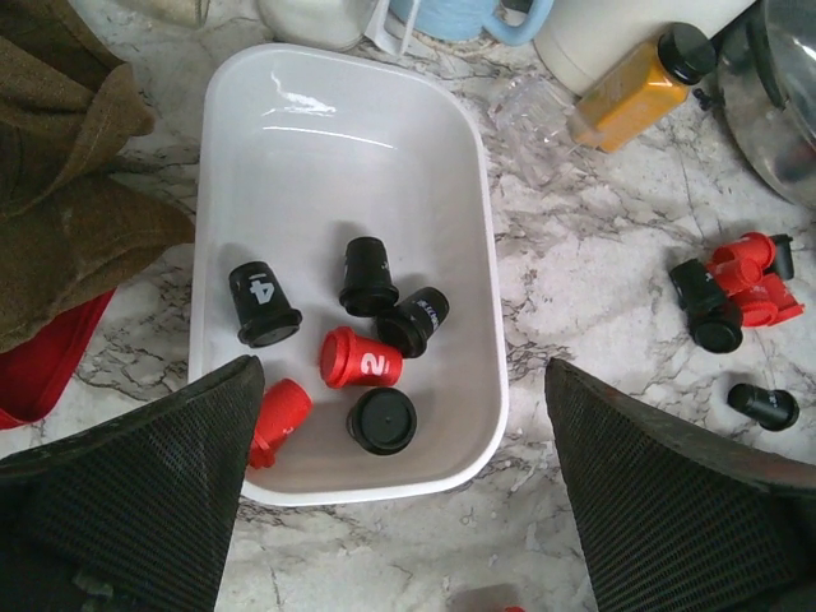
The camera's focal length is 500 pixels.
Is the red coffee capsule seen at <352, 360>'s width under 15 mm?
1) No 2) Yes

1)

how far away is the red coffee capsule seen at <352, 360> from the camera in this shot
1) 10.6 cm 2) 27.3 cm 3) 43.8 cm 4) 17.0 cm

2)

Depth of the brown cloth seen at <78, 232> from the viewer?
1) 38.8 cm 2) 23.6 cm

2)

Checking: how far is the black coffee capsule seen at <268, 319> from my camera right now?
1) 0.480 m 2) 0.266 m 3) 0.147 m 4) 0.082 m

2)

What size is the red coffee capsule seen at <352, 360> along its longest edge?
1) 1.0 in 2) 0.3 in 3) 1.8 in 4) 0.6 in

3)

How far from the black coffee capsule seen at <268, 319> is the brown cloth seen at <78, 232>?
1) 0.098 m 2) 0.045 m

1)

